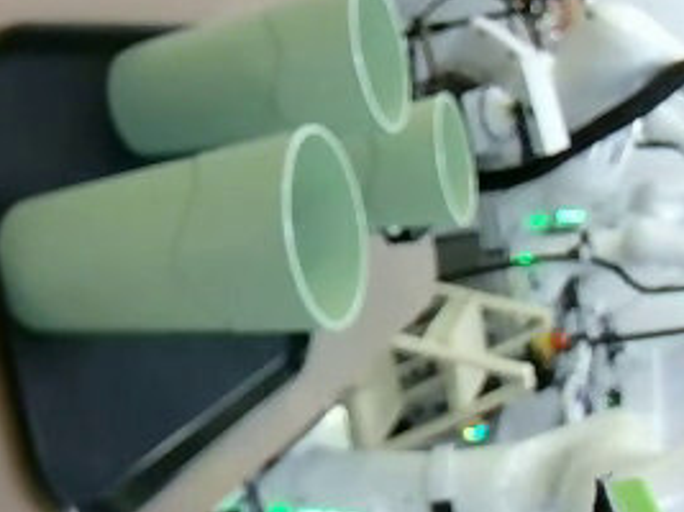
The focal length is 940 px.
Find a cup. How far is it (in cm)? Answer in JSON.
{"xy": [231, 239], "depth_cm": 36.5}
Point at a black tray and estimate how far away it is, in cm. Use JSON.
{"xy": [119, 408], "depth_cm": 50.4}
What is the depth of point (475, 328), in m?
2.105
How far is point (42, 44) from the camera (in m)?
0.479
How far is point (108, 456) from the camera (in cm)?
48.9
